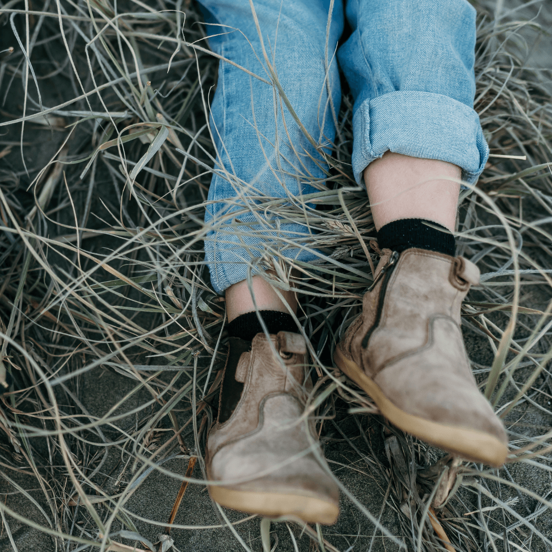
[INFO] the rolled denim cuff located at (419, 131) observed depth: 50.0 centimetres
[INFO] lens-to-black ankle sock located at (416, 236) distance: 49.2 centimetres
[INFO] depth gap the small stick located at (180, 494) vs the tan suede ankle boot located at (422, 355): 11.8 centimetres
[INFO] camera-to-boot sole located at (428, 428) distance: 41.4 centimetres
[INFO] estimated depth of the spot at pixel (445, 139): 50.2 centimetres
[INFO] the spot at pixel (355, 202)/the spot at pixel (412, 357) closer to camera: the spot at pixel (412, 357)
[INFO] camera depth of the spot at pixel (451, 138): 50.4 centimetres
